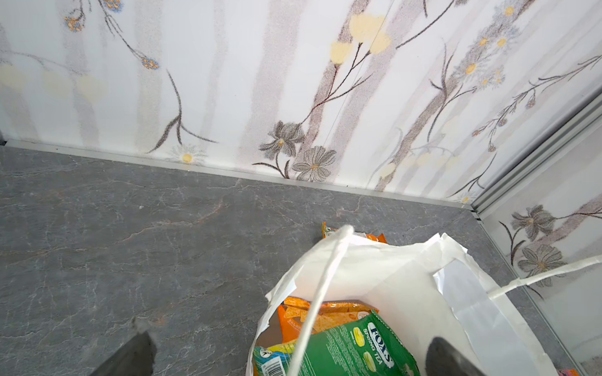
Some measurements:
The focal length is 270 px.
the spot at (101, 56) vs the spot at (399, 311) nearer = The spot at (399, 311)
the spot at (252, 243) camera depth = 487 mm
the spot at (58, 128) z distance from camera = 462 mm
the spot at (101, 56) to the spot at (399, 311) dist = 527 mm
